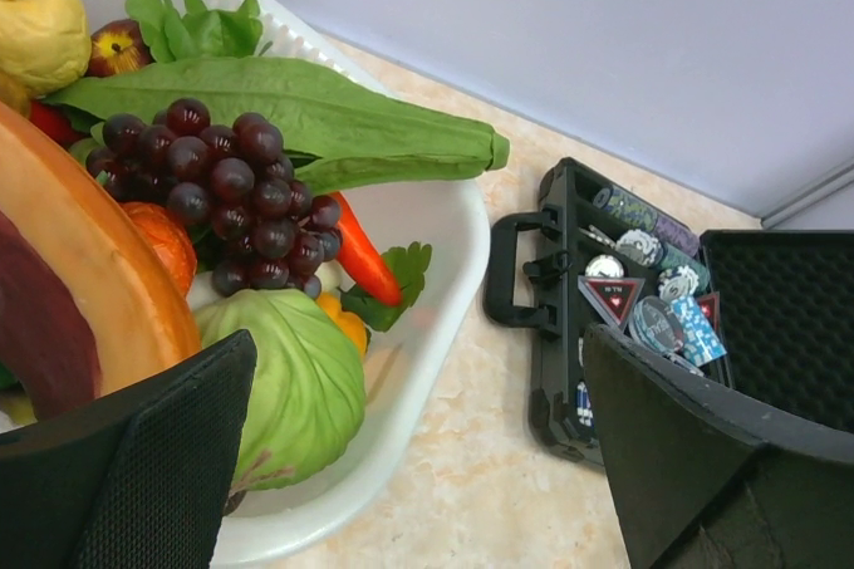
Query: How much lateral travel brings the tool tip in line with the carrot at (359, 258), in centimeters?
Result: left: 4.3
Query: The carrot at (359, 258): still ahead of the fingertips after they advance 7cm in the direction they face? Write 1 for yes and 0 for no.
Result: 1
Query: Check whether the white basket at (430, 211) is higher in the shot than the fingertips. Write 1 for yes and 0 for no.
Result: 1
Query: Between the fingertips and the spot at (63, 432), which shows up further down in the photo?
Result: the spot at (63, 432)
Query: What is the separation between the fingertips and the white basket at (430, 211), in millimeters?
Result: 225
